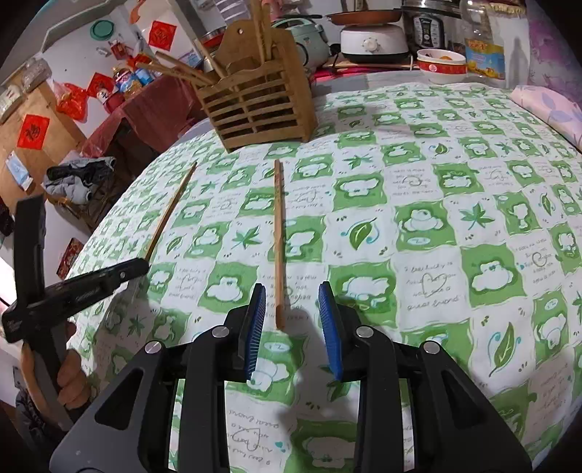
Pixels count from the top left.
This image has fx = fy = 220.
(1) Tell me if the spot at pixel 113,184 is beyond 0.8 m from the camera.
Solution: Yep.
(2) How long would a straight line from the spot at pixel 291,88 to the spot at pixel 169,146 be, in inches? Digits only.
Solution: 66.3
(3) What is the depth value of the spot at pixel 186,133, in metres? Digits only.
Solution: 0.636
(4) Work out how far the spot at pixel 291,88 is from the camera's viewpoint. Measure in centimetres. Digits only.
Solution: 22.6
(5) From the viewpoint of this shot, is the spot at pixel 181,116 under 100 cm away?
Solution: Nope.
